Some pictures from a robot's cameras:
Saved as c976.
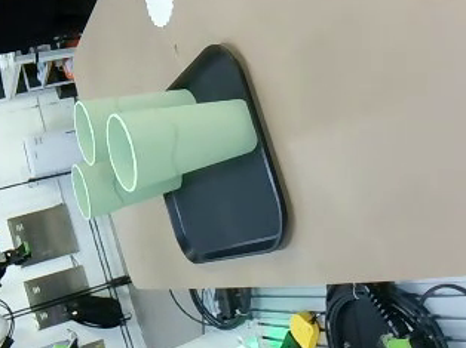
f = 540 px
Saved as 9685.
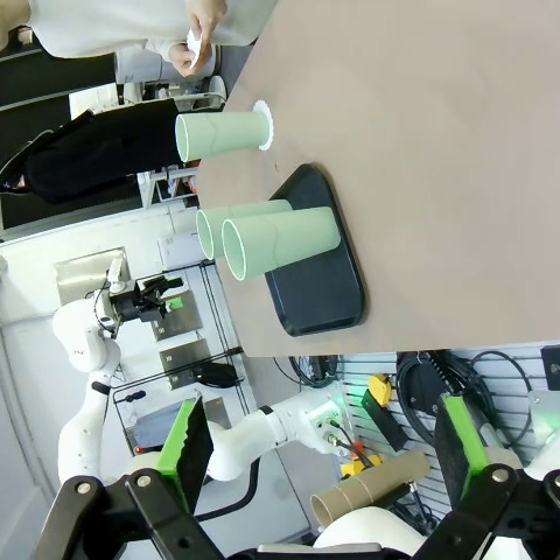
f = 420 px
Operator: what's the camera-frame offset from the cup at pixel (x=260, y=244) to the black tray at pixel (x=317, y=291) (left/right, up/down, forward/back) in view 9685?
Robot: 3.0 in to the right, 2.4 in down and 7.3 in forward
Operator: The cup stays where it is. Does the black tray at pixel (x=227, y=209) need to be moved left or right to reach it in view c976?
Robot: left
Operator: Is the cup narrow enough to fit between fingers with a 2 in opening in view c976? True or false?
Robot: false
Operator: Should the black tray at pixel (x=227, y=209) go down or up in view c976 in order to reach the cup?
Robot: up
